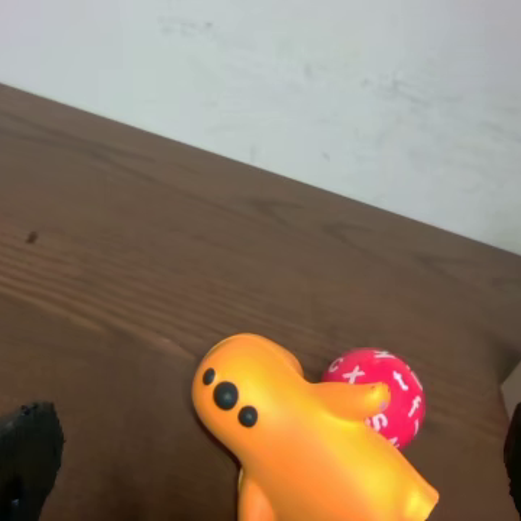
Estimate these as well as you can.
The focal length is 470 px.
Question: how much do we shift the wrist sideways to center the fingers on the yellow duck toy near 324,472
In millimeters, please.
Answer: 23 millimeters to the right

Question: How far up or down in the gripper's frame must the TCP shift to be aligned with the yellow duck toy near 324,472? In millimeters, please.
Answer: 110 millimeters down

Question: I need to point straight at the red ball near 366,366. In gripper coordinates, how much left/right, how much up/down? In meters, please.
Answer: 0.054 meters to the right, then 0.104 meters down

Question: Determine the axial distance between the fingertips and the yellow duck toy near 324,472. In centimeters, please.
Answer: 8.1 centimeters

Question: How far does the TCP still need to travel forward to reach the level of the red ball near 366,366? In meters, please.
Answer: 0.150 meters

